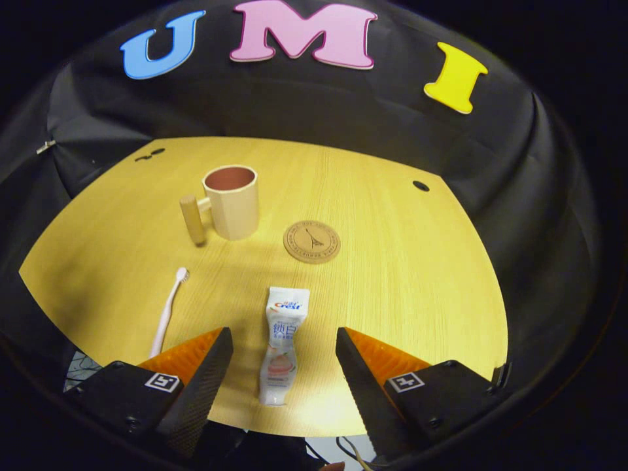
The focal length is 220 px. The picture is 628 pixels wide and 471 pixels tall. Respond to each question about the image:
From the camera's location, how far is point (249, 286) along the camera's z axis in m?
0.26

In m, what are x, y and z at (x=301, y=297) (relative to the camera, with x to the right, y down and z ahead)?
(-0.013, 0.082, 0.234)

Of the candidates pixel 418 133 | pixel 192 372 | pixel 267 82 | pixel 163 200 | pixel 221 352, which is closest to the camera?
pixel 192 372

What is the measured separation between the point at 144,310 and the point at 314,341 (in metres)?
0.23

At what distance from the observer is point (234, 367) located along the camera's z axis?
0.572ft

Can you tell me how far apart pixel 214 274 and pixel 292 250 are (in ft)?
0.40

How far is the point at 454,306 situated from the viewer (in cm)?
27.6

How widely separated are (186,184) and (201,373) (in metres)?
0.46

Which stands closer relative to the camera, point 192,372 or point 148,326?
point 192,372

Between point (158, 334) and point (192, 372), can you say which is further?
point (158, 334)

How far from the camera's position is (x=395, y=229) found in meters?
0.39

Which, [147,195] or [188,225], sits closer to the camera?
[188,225]

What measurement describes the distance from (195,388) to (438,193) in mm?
677

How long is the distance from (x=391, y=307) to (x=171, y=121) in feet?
2.96

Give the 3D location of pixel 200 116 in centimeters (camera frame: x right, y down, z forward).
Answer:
(-36.7, -47.2, 53.2)

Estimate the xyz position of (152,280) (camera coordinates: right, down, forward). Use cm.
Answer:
(-22.6, 7.3, 22.7)

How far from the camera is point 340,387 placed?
0.18 meters

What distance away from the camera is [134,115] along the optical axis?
45.2cm

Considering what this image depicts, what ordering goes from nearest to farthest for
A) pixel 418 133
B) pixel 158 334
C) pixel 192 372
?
pixel 192 372 < pixel 158 334 < pixel 418 133

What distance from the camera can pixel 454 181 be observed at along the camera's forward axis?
24.33 inches

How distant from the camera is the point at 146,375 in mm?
49

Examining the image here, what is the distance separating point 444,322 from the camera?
0.25 metres

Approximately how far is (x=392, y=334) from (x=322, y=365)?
4.07 inches
